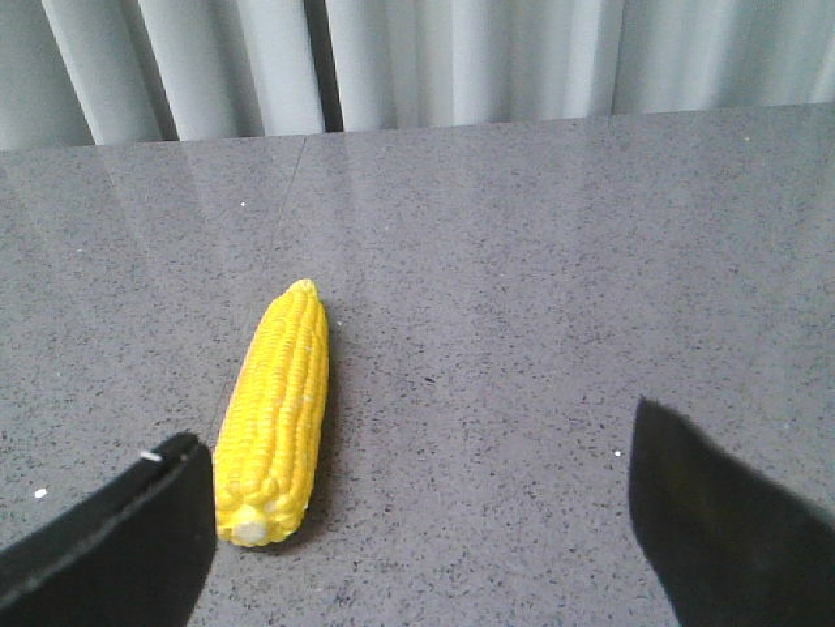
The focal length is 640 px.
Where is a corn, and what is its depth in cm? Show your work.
Pixel: (275, 412)
Opposite edges: (229, 403), (322, 422)
Size in the image = √((322 − 229)² + (422 − 403)²) = 95 px
Actual size ≈ 4.6 cm
Depth = focal length × actual size / size in the image = 640 × 4.6 / 95 = 31.0 cm
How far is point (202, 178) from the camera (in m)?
0.602
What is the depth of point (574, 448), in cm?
33.5
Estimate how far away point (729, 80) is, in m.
0.653
